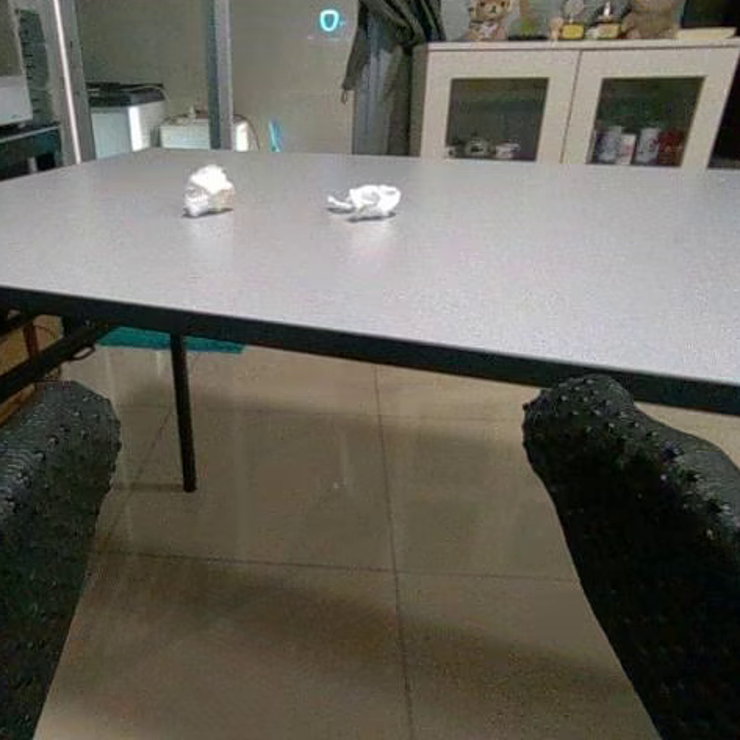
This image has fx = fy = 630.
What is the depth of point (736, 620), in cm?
6.1
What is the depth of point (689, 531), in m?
0.067
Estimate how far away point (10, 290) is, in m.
0.427
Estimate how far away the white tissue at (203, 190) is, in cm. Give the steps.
Physical size ≈ 4.8 cm
Edges: (185, 190), (233, 190)
Apparent size = 233 − 185 = 48 px
Distance = focal length × physical size / apparent size = 630 × 4.8 / 48 = 63.0 cm
